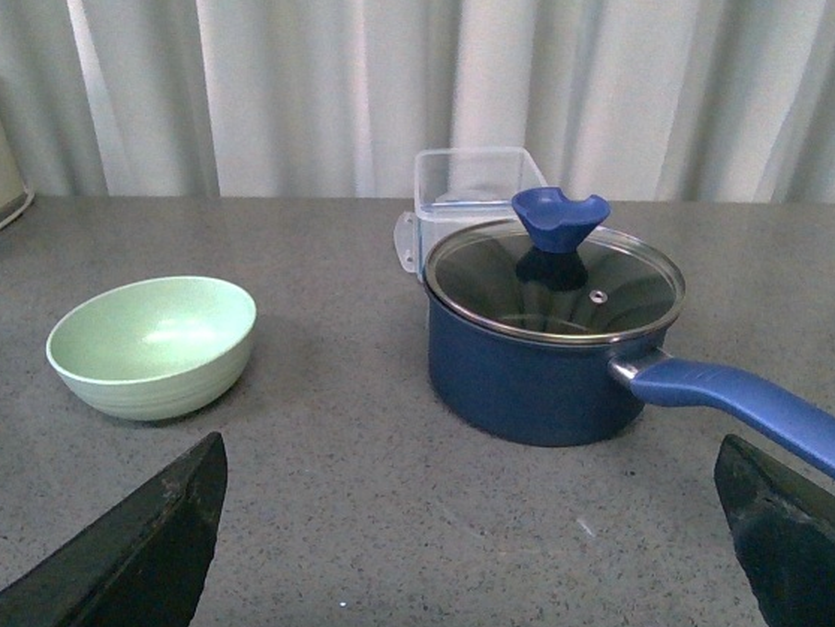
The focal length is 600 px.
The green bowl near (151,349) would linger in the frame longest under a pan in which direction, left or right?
Left.

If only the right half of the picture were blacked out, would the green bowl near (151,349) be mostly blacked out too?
No.

